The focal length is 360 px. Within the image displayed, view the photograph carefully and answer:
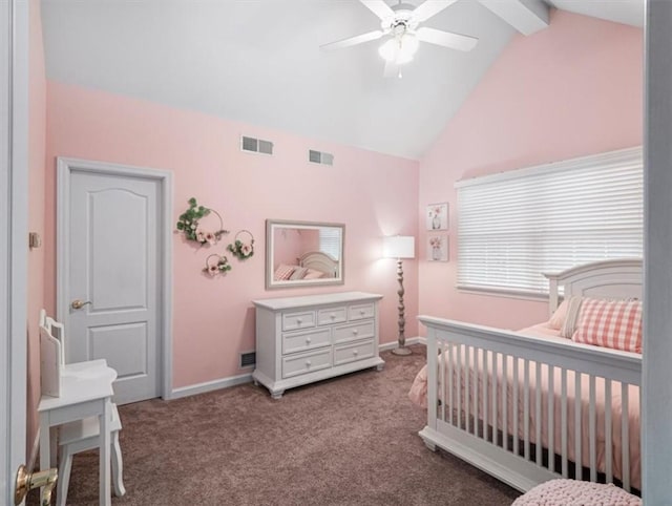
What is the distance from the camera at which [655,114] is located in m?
0.50

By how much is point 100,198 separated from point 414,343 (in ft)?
12.9

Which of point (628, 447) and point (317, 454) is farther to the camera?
point (317, 454)

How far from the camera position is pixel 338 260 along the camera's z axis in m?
4.17

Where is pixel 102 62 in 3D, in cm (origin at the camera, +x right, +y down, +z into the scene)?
(-172, -140, 263)

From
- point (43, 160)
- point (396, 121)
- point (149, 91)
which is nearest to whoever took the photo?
point (43, 160)

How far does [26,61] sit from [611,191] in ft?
12.8

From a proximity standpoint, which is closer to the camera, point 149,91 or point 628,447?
point 628,447

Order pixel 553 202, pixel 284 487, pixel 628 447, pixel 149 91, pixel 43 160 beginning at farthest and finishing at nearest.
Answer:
pixel 553 202 > pixel 149 91 > pixel 43 160 > pixel 284 487 > pixel 628 447

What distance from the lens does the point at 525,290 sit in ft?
12.4

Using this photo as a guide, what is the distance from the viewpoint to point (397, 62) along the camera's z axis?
8.64 feet

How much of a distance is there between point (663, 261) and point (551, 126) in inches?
147

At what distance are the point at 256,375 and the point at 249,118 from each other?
2453mm

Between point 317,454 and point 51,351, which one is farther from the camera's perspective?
point 317,454

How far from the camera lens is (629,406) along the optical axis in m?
1.56

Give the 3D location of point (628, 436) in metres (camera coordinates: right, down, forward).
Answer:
(1.24, 0.78, 1.52)

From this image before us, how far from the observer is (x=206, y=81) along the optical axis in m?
3.02

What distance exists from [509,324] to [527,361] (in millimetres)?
2255

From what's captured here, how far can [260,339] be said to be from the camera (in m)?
3.42

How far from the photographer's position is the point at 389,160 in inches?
182

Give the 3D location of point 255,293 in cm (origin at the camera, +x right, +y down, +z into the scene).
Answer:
(-80, 40, 356)

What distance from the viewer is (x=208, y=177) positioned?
10.7 ft

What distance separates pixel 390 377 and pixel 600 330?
1.88m
